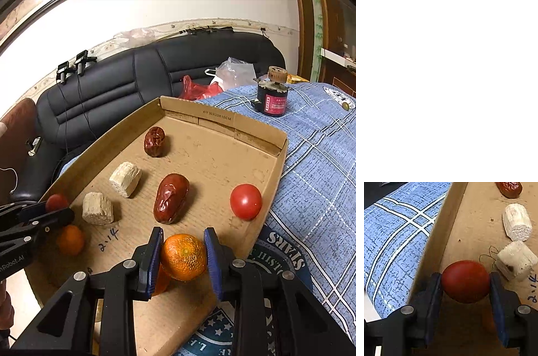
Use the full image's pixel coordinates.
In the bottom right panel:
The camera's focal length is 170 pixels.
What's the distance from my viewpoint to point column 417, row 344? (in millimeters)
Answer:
Approximately 76 millimeters.
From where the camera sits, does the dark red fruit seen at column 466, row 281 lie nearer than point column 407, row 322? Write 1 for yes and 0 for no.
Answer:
0
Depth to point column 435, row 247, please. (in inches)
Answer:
That's 5.2 inches.
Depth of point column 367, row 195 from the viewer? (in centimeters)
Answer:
Roughly 66.6 centimeters from the viewpoint.
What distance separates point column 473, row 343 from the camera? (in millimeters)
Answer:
That's 127 millimeters.
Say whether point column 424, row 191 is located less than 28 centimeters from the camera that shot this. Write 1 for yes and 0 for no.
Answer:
1
